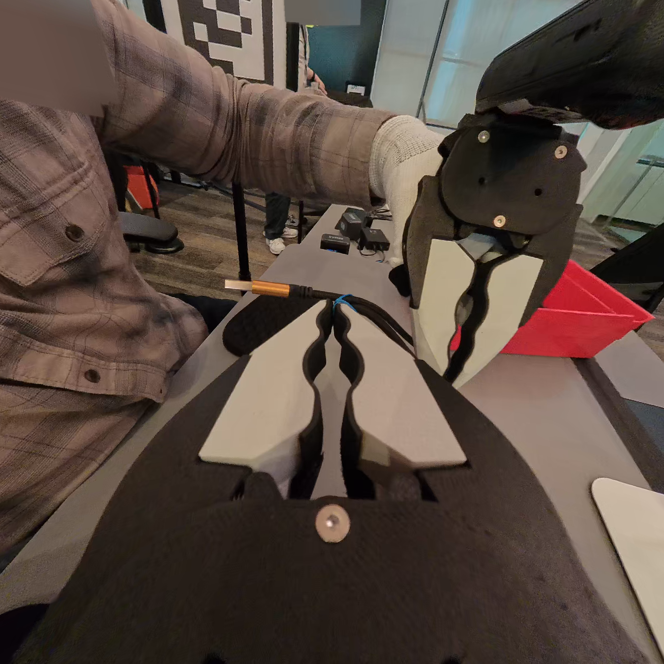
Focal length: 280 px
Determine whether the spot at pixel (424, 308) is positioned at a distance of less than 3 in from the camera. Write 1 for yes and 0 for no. 0
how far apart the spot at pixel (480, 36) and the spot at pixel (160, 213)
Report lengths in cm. 440.6 cm
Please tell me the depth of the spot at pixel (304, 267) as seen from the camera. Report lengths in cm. Looks like 59.4 cm.
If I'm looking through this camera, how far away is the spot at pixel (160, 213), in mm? I'd estimate 2413 mm.
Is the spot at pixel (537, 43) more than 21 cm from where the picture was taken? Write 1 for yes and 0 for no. 0
